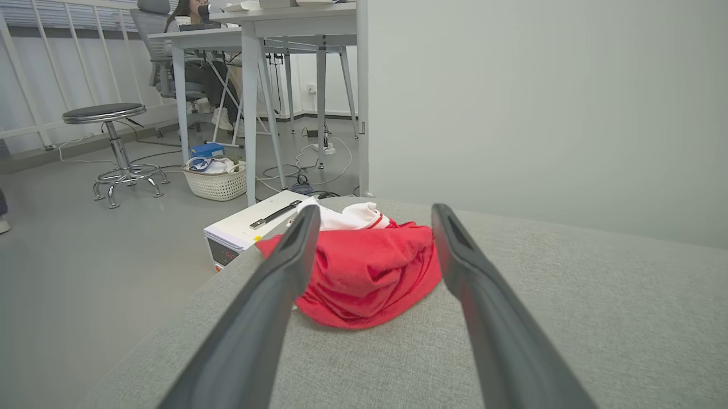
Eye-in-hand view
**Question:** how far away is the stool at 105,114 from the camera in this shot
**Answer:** The stool at 105,114 sits about 1.22m away.

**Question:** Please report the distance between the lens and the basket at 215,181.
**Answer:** Looks like 1.31m.

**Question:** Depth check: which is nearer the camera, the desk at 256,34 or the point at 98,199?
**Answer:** The desk at 256,34, I think.

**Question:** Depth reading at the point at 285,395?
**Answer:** That's 0.22m.

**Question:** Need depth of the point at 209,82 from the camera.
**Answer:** Depth: 2.21m.

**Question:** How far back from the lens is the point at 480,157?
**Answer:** 0.68m, roughly.

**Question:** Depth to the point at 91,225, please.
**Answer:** Around 1.21m.

